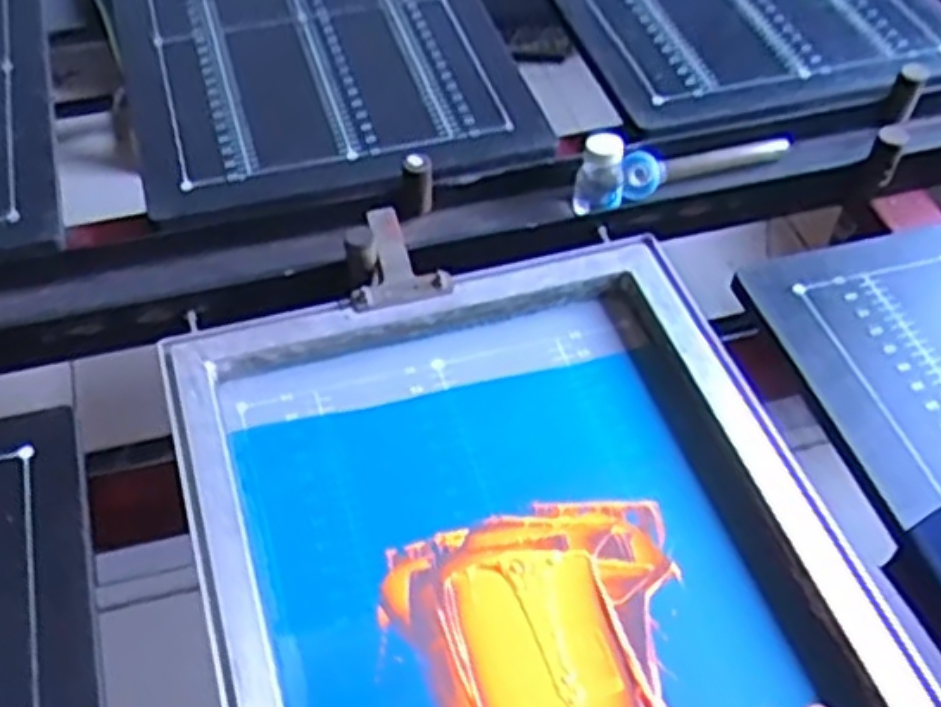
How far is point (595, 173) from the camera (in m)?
0.832
